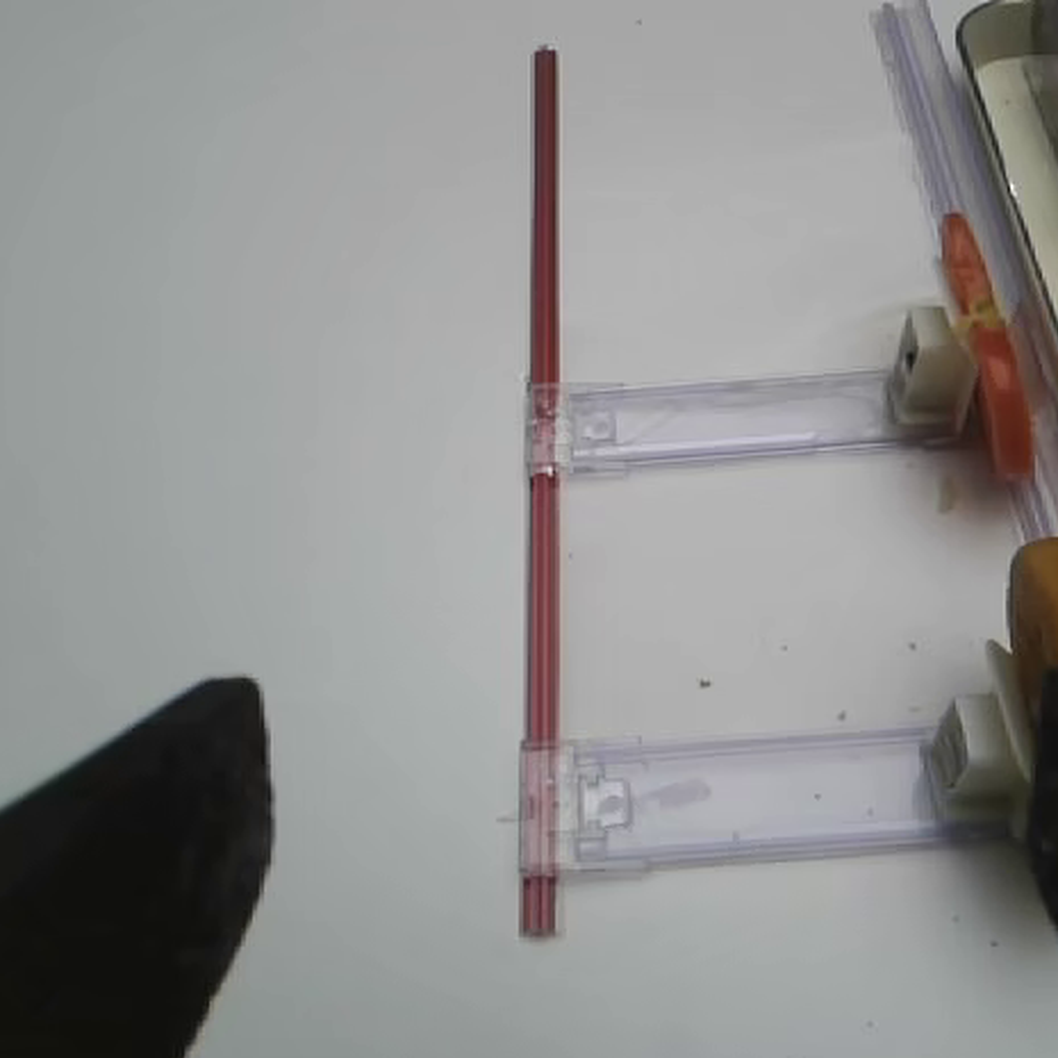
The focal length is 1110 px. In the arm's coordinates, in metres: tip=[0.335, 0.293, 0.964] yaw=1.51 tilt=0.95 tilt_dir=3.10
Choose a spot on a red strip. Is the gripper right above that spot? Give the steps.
Red strip: pixel (540, 456)
Going straight down, the gripper lands at: (662, 1023)
Error right in the picture ≈ -0.037 m
Error up in the picture ≈ 0.168 m
Picture right, in the arm's axes = (cos(yaw), sin(yaw)) = (cos(1.51), sin(1.51)) = (0.061, 0.998)
Picture up, in the arm's axes = (-sin(yaw), cos(yaw)) = (-0.998, 0.061)
Move = error right · picture right + error up · picture up = -0.037 · (0.061, 0.998) + 0.168 · (-0.998, 0.061) = (-0.170, -0.027) m
New position = tip + move = (0.335, 0.293) + (-0.170, -0.027) = (0.165, 0.266) m
Length of the move = √((-0.170)² + (-0.027)²) = 0.172 m
Lined up (within 0.02 m)? 0.172 ≥ 0.02, so no
